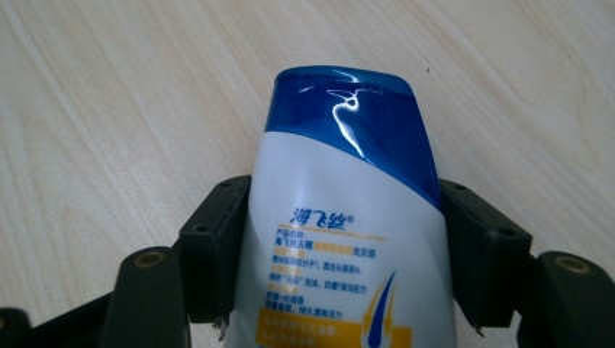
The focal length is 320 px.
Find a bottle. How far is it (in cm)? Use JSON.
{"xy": [344, 277], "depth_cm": 6.2}
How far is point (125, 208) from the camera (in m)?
0.11
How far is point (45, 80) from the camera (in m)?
0.12
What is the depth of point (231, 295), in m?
0.07
